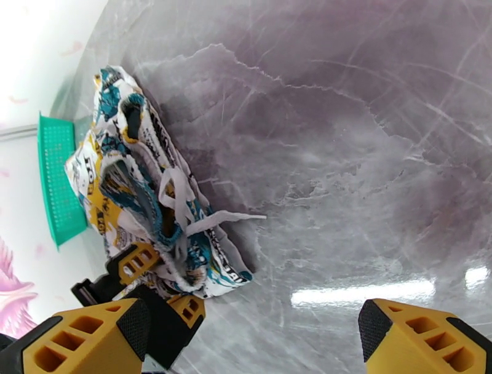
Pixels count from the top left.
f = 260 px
**Question:** How far to go forward till I'm level with the garment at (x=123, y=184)?
**Answer:** 121 mm

**Question:** Which way, and how far, should the hand shift sideways to be centered on the garment?
**Answer:** Left: 112 mm

**Question:** Please report the left/right offset of the white drawstring from the gripper.
**Answer:** Left: 16 mm

**Question:** Please tell me the depth of the white drawstring as seen from the camera.
**Answer:** 186 mm

